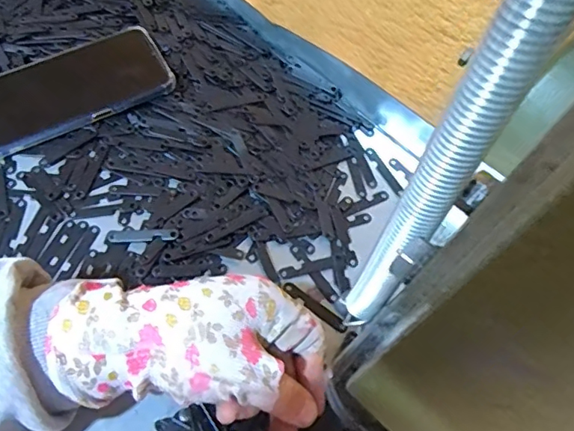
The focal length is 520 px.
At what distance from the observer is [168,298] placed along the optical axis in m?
0.262

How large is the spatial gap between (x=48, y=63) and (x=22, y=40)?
52mm

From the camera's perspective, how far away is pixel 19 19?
1.490 feet

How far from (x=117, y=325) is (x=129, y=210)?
0.151m

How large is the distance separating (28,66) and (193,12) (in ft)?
0.534

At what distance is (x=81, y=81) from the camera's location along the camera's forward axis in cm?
41.5

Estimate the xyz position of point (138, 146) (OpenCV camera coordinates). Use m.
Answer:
(-0.121, -0.056, 0.412)

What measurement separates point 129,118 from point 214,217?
11.7 cm

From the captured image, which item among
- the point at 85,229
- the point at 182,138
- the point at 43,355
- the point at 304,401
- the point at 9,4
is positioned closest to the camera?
the point at 43,355

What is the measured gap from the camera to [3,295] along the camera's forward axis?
0.791 ft

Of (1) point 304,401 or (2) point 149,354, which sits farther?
(1) point 304,401

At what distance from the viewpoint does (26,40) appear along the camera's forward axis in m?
0.448

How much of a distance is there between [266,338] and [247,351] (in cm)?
2.3

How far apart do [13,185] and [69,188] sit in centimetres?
4.4

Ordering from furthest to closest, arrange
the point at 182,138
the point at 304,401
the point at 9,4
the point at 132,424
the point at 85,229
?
the point at 9,4 > the point at 182,138 > the point at 85,229 > the point at 132,424 > the point at 304,401

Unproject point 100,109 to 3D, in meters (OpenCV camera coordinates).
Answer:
(-0.153, -0.087, 0.410)

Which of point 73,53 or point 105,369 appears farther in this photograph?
point 73,53

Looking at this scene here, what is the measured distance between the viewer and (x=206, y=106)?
1.453ft

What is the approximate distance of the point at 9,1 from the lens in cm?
46.2

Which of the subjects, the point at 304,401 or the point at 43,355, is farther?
the point at 304,401

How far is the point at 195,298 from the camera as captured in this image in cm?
26.3

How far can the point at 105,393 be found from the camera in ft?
0.862

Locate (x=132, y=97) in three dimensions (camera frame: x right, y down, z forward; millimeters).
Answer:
(-130, -98, 420)
